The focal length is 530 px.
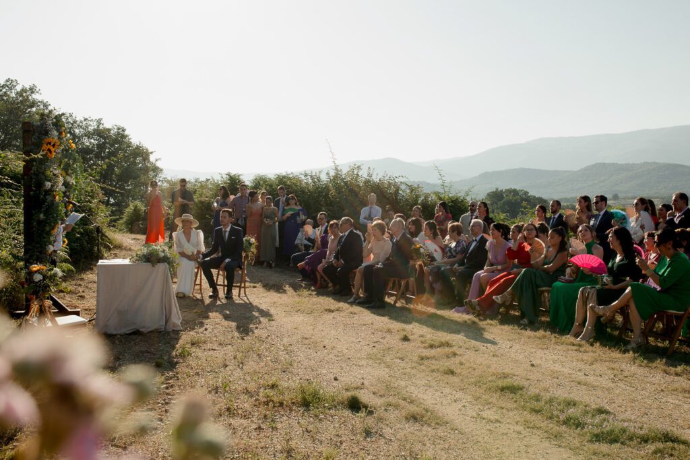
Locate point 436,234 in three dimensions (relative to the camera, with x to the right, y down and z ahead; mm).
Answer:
(1933, 100, 11188)

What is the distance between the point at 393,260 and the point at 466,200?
6191 millimetres

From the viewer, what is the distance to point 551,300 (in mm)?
8234

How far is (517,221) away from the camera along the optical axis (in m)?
14.3

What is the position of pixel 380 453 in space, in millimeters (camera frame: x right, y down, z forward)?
(268, 1697, 4008)

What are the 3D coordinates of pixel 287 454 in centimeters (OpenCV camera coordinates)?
(-43, 169, 396)

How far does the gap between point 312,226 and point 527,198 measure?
47.5 feet

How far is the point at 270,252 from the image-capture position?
14484mm

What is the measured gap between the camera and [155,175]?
168ft

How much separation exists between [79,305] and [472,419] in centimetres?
674

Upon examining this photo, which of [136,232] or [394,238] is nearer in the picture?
[394,238]

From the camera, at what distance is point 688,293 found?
22.1ft

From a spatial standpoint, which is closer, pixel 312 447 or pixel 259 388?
pixel 312 447

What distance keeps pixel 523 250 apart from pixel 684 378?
3.81m

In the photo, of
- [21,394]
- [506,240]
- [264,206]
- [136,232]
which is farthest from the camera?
[136,232]

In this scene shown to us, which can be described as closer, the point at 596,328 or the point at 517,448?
the point at 517,448

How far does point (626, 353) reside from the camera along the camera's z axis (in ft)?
21.7

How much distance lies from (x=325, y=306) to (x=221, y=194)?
22.2ft

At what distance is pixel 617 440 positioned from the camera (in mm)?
4273

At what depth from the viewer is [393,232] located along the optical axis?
34.4 ft

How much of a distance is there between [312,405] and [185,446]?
178 inches

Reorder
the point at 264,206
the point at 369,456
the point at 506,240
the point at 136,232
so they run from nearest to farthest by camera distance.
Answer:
the point at 369,456 → the point at 506,240 → the point at 264,206 → the point at 136,232

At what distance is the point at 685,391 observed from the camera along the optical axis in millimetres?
5324
